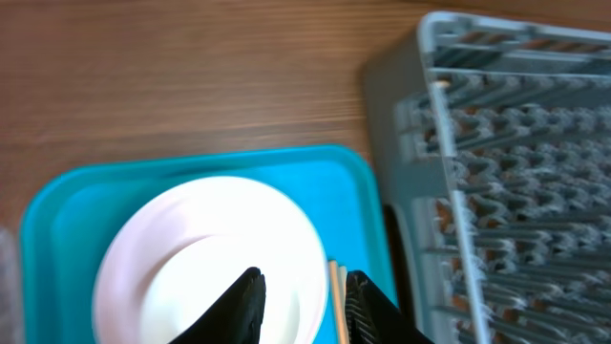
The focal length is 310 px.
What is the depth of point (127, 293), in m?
0.241
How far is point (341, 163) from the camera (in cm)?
33.3
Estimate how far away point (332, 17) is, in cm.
36.6
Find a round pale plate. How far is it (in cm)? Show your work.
Pixel: (232, 208)
Edge pixels: (103, 260), (325, 260)
Size in the image = 325 - 103 = 222 px
Actual size ~ 18.1 cm
Depth = focal length * actual size / size in the image = 310 * 18.1 / 222 = 25.3 cm
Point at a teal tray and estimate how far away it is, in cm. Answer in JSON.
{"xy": [83, 205], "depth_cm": 25.0}
